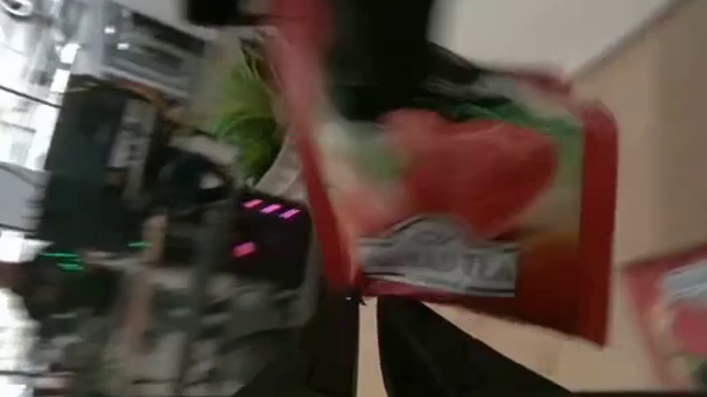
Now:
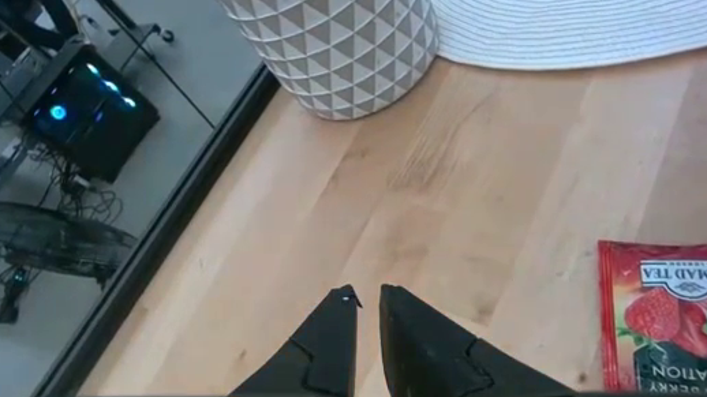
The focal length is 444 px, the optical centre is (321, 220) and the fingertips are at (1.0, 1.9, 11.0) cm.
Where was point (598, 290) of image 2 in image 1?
[638, 314]
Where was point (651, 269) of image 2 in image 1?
[674, 280]
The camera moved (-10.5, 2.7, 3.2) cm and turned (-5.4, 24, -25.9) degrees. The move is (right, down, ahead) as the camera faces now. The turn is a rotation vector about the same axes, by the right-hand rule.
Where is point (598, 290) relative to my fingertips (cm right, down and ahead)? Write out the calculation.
Match in image 1: (638, 314)
Lens distortion: small
Corrected for the turn = (638, 314) rotated by (5.4, -24, 25.9) degrees = (364, 330)
Shift in x = 364 - 598 = -234 px
Pixels from centre = 364 - 321 = 43 px
Depth = (focal length × move right - pixels from centre × move ahead) / shift = (444 × (-10.5) - 43 × 3.2) / (-234) = (-4662 - 137.6) / (-234) = -4799.6 / (-234) = 20.5 cm
Right of the camera = (x - centre x) × depth / focal length = (598 - 321) × 20.5 / 444 = 12.8 cm
Down from the camera = (y - centre y) × depth / focal length = (290 - 220) × 20.5 / 444 = 3.2 cm
Offset = (right, down, depth) - fingertips = (12.8, 3.2, 20.5) - (1.0, 1.9, 11.0) = (11.8, 1.3, 9.5) cm
Between the fingers? no
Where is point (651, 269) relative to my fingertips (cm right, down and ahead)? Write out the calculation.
Match in image 1: (674, 280)
Lens distortion: small
Corrected for the turn = (674, 280) rotated by (5.4, -24, 25.9) degrees = (399, 314)
Shift in x = 399 - 651 = -252 px
Pixels from centre = 399 - 321 = 78 px
Depth = (focal length × move right - pixels from centre × move ahead) / shift = (444 × (-10.5) - 78 × 3.2) / (-252) = (-4662 - 249.6) / (-252) = -4911.6 / (-252) = 19.5 cm
Right of the camera ≈ 14.7 cm
Down from the camera ≈ 2.2 cm
Offset = (right, down, depth) - fingertips = (14.7, 2.2, 19.5) - (1.0, 1.9, 11.0) = (13.7, 0.3, 8.5) cm
Between the fingers? no
